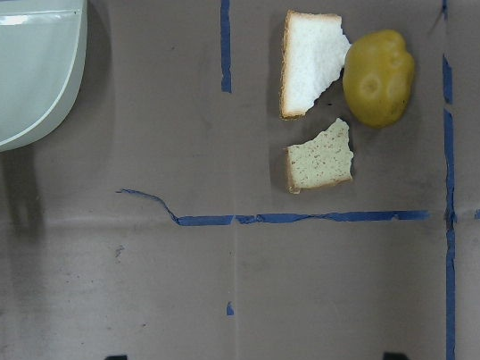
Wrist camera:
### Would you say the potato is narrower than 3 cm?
No.

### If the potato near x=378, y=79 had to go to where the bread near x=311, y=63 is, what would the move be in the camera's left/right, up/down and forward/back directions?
Left by 5.6 cm; up by 2.6 cm; forward by 3.3 cm.

